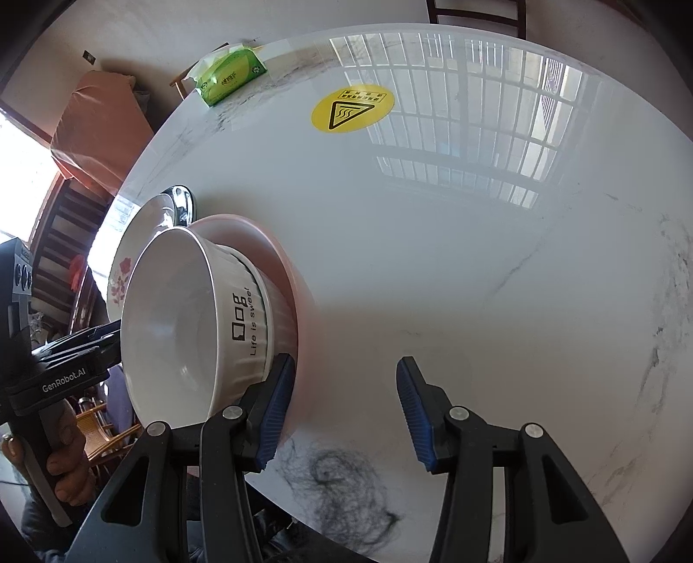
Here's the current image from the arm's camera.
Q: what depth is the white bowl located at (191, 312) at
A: 15.7 centimeters.
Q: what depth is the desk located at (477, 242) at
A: 16.3 centimeters.
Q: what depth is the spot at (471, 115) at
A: 19.0 centimeters.
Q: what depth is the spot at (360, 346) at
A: 17.2 centimeters.
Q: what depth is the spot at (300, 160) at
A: 23.5 centimeters.
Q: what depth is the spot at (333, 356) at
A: 17.6 centimeters.
